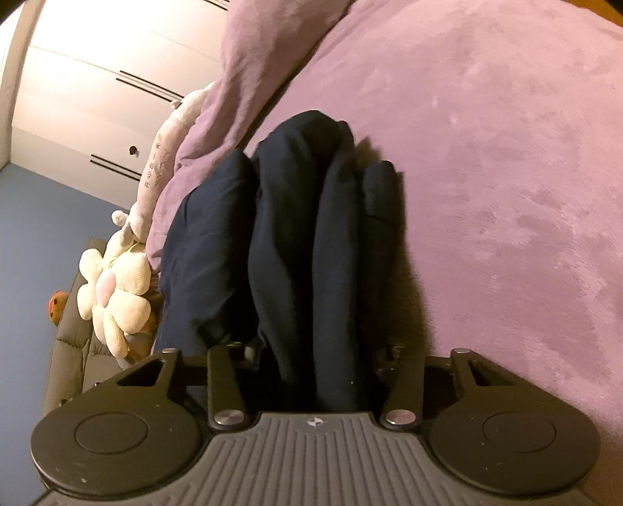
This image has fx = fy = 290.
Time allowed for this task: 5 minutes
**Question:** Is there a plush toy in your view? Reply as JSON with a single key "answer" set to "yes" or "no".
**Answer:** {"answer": "yes"}

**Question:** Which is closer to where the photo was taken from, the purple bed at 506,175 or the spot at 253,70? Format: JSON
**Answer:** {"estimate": "purple bed"}

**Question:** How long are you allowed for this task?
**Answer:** 5 minutes

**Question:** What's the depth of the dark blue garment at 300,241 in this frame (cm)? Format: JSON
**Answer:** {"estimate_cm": 13.6}

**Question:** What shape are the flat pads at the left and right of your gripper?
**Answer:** round

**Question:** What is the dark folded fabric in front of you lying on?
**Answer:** a pinkish-purple bedspread

